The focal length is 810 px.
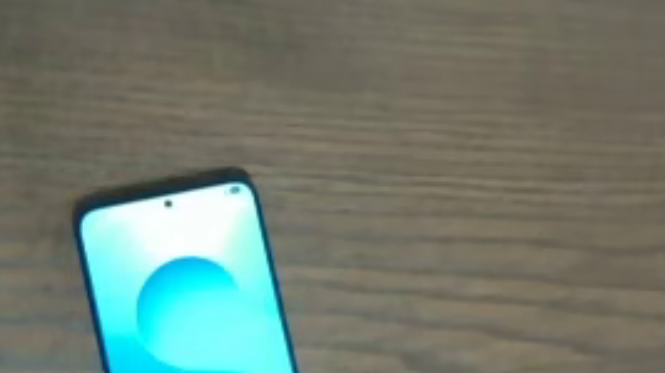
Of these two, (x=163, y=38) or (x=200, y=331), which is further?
(x=163, y=38)

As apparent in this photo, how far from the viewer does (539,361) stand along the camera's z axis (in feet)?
1.282

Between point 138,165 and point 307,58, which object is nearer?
point 138,165

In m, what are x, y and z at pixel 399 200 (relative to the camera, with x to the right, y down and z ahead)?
(0.031, 0.006, 0.378)

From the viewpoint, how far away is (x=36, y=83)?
32.8 cm

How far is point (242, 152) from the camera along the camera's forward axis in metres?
0.354

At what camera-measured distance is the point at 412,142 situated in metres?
0.384

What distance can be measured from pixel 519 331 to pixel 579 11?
0.175m

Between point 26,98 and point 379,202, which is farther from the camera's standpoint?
point 379,202

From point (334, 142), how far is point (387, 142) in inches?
1.03

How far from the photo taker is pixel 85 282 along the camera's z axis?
319mm

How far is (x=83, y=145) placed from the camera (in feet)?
1.086

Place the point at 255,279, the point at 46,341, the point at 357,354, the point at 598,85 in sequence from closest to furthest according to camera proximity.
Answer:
the point at 46,341 → the point at 255,279 → the point at 357,354 → the point at 598,85

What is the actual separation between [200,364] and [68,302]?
0.188 ft

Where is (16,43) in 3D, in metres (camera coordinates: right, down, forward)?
(-0.127, -0.058, 0.327)

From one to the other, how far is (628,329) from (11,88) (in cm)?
31.4

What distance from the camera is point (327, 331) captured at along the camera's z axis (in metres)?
0.356

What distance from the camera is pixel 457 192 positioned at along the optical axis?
38.8cm

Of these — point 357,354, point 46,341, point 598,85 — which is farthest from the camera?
point 598,85

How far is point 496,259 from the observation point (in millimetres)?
391

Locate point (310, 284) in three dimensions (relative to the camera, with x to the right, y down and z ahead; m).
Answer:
(-0.010, 0.043, 0.356)

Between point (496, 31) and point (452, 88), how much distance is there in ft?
0.139

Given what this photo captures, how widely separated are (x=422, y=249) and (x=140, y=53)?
15.4 centimetres
